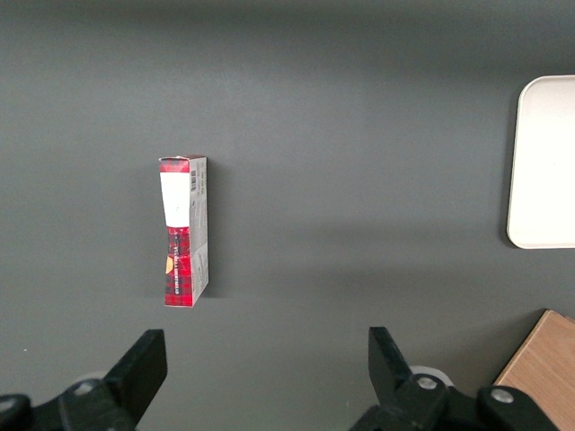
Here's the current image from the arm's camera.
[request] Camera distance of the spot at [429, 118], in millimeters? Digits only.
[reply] 521
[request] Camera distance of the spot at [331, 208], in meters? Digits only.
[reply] 0.55
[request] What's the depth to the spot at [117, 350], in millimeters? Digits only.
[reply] 591
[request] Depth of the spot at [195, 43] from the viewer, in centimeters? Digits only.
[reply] 50
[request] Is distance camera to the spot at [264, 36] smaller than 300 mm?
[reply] No.
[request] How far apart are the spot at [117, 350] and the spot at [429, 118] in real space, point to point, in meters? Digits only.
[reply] 0.63
